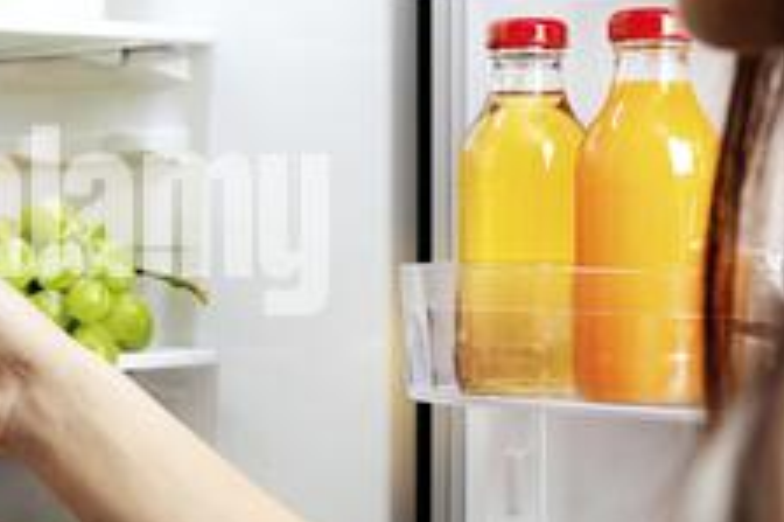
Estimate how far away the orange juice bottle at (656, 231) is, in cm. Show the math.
Endpoints: (658, 7), (631, 403)
True size ≈ 20.3 cm
Apparent size = √((658 - 631)² + (403 - 7)²) = 397 px
Focal length ≈ 2050 px
Distance from the camera = focal length · true size / apparent size = 2050 · 20.3 / 397 = 104.8 cm
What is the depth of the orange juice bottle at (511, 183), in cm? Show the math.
Endpoints: (522, 17), (515, 395)
True size ≈ 20.4 cm
Apparent size = √((522 - 515)² + (395 - 17)²) = 378 px
Distance from the camera = focal length · true size / apparent size = 2050 · 20.4 / 378 = 110.6 cm
